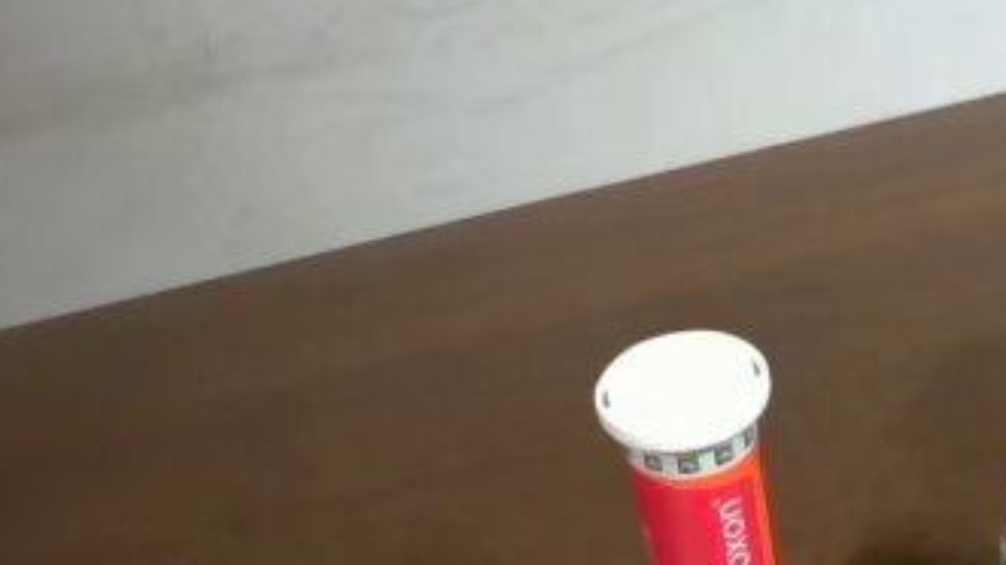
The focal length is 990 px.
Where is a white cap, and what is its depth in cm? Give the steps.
Location: (685, 387)
Opposite edges: (597, 391), (770, 391)
Size in pixels = 770 − 597 = 173 px
Actual size ≈ 3.2 cm
Depth = focal length × actual size ÷ size in pixels = 990 × 3.2 ÷ 173 = 18.3 cm
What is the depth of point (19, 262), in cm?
60.6
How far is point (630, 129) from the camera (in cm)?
60.9
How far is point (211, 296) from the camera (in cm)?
60.4
